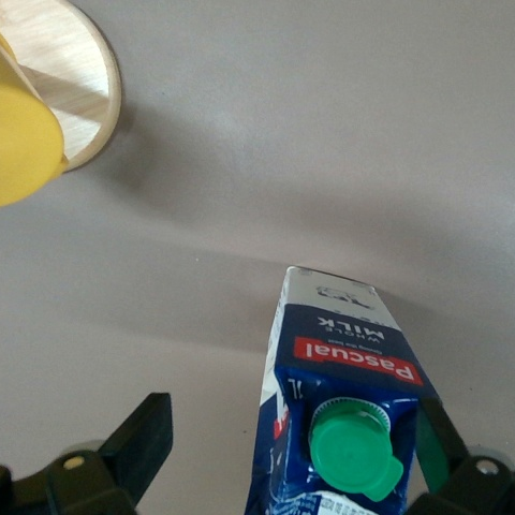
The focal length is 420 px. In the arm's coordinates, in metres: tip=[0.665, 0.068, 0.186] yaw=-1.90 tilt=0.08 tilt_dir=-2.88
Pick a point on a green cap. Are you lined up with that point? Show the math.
Green cap: pixel (352, 456)
Going straight down, the gripper lands at: (294, 419)
Offset right in the picture ~ 0.021 m
Offset up in the picture ~ -0.010 m
Picture right, in the arm's axes = (cos(yaw), sin(yaw)) = (cos(-1.90), sin(-1.90)) = (-0.323, -0.946)
Picture up, in the arm's axes = (-sin(yaw), cos(yaw)) = (0.946, -0.323)
Move = offset right * picture right + offset up * picture up = 0.021 * (-0.323, -0.946) + (-0.010) * (0.946, -0.323) = (-0.016, -0.017) m
Goal = tip + move = (0.665, 0.068) + (-0.016, -0.017) = (0.649, 0.051) m
Length of the move = sqrt((-0.016)**2 + (-0.017)**2) = 0.023 m
Lined up (within 0.02 m)? 0.023 >= 0.02, so no
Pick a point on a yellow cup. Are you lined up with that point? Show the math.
Yellow cup: pixel (18, 133)
Going straight down, the gripper lands at: (294, 419)
Offset right in the picture ~ -0.122 m
Offset up in the picture ~ 0.118 m
Picture right, in the arm's axes = (cos(yaw), sin(yaw)) = (cos(-1.90), sin(-1.90)) = (-0.323, -0.946)
Picture up, in the arm's axes = (-sin(yaw), cos(yaw)) = (0.946, -0.323)
Move = offset right * picture right + offset up * picture up = -0.122 * (-0.323, -0.946) + 0.118 * (0.946, -0.323) = (0.151, 0.077) m
Goal = tip + move = (0.665, 0.068) + (0.151, 0.077) = (0.816, 0.145) m
Length of the move = sqrt(0.151**2 + 0.077**2) = 0.169 m
Lined up (within 0.02 m)? 0.169 >= 0.02, so no
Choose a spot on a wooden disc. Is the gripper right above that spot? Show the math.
Wooden disc: pixel (65, 58)
Going straight down, the gripper lands at: (294, 419)
Offset right in the picture ~ -0.165 m
Offset up in the picture ~ 0.191 m
Picture right, in the arm's axes = (cos(yaw), sin(yaw)) = (cos(-1.90), sin(-1.90)) = (-0.323, -0.946)
Picture up, in the arm's axes = (-sin(yaw), cos(yaw)) = (0.946, -0.323)
Move = offset right * picture right + offset up * picture up = -0.165 * (-0.323, -0.946) + 0.191 * (0.946, -0.323) = (0.234, 0.094) m
Goal = tip + move = (0.665, 0.068) + (0.234, 0.094) = (0.899, 0.162) m
Length of the move = sqrt(0.234**2 + 0.094**2) = 0.252 m
Lined up (within 0.02 m)? 0.252 >= 0.02, so no
